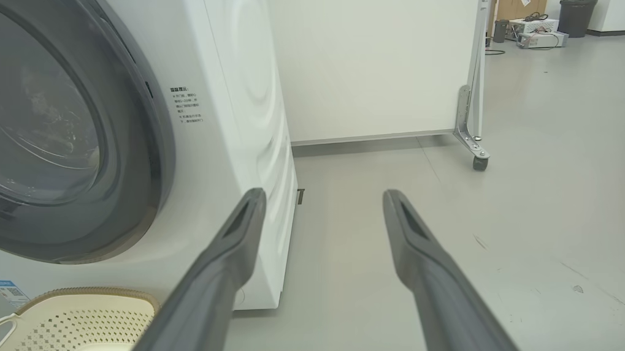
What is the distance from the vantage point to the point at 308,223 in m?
0.85

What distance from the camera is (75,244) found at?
45.9 cm

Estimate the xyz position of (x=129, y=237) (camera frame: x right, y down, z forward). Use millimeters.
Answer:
(-271, 93, 442)

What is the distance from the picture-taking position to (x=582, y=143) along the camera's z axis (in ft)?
3.44

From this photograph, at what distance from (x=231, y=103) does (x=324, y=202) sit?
55.1 cm

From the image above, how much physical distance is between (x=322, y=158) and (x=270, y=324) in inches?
26.34

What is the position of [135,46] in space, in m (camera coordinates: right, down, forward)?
(-0.203, -0.148, 0.335)

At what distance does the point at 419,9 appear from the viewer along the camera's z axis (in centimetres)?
87.9

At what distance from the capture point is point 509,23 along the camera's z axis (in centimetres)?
262.2

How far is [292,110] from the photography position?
1030 millimetres

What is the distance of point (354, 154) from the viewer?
1153 millimetres

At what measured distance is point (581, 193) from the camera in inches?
32.46

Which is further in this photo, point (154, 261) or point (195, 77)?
point (154, 261)

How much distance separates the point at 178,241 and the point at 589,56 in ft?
8.95

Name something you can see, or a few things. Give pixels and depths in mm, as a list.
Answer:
- machine (239, 103): 453 mm

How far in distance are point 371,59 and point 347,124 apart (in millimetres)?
232

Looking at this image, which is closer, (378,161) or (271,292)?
(271,292)

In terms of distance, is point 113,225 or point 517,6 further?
point 517,6
